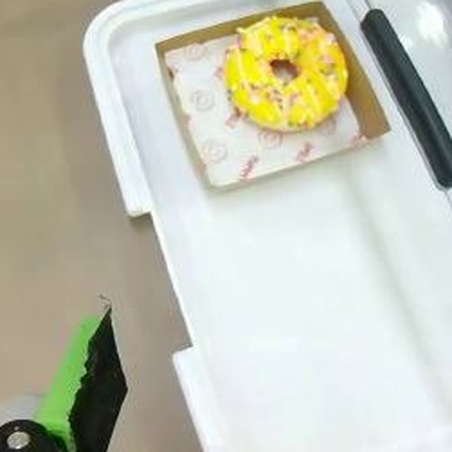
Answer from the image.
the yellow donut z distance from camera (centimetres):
48.0
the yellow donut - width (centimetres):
9.1
